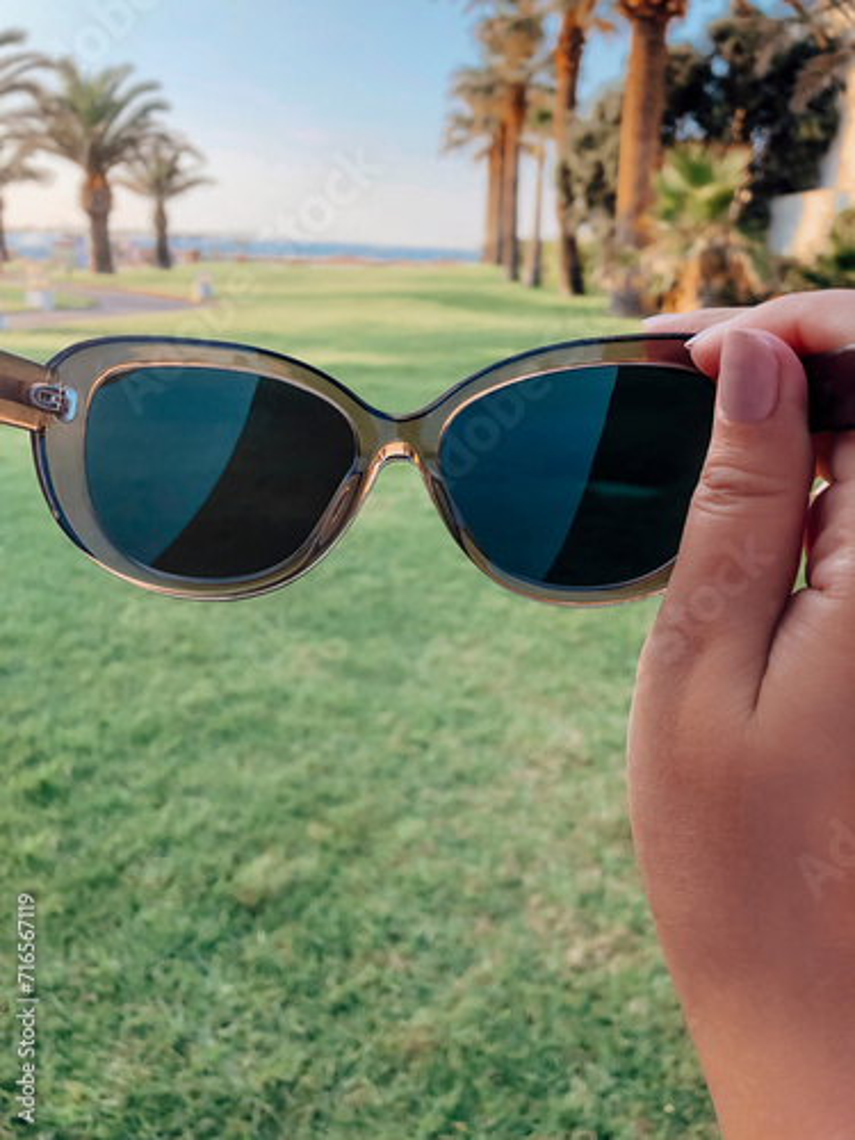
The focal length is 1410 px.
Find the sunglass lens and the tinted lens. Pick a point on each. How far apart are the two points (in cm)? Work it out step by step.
Sunglass lens: at (580, 470), depth ≈ 27.9 cm
Tinted lens: at (213, 468), depth ≈ 29.2 cm
Offset across the image ≈ 7.5 cm
Depth offset = 29.2 − 27.9 = 1.3 cm
Total distance = √(offset across the image² + depth offset²) = √(7.5² + 1.3²) = 7.6 cm
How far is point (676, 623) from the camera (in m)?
0.217
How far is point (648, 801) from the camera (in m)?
0.223
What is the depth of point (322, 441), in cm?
28.4
